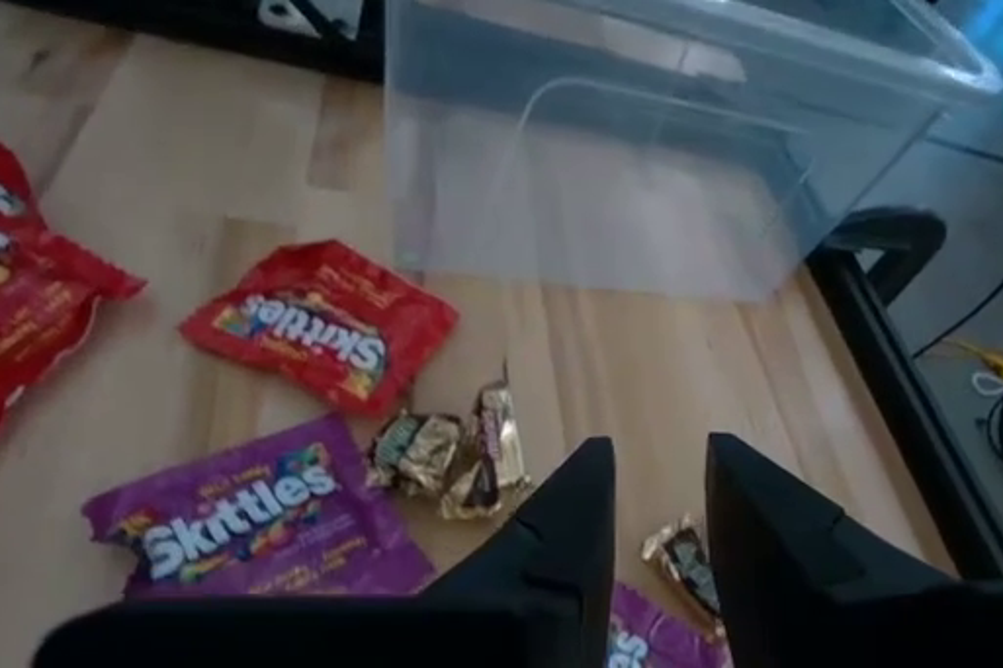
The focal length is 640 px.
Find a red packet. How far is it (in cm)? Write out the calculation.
Location: (325, 321)
Endpoints: (241, 282), (423, 362)
Span in pixels = sqrt((423 - 241)^2 + (362 - 282)^2) = 199 px
Physical span: about 7.8 cm
Depth = focal length * physical span / span in pixels = 640 * 7.8 / 199 = 25.1 cm
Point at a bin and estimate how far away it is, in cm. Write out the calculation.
Location: (642, 143)
Endpoints: (386, 150), (904, 150)
Span in pixels = 904 - 386 = 518 px
Physical span: about 21.3 cm
Depth = focal length * physical span / span in pixels = 640 * 21.3 / 518 = 26.3 cm
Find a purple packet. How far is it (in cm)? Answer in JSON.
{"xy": [259, 518], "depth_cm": 19.8}
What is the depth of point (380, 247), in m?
0.293
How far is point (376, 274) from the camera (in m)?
0.269
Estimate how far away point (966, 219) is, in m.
2.625
